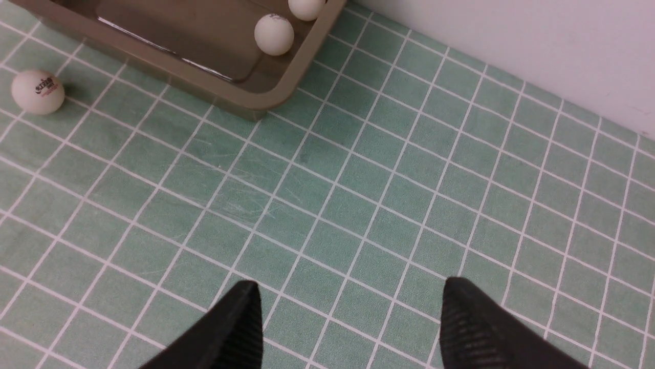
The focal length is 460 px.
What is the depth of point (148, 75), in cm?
46.0
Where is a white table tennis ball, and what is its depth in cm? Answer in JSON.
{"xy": [37, 87], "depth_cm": 40.2}
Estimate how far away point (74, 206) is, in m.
0.41
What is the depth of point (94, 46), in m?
0.45
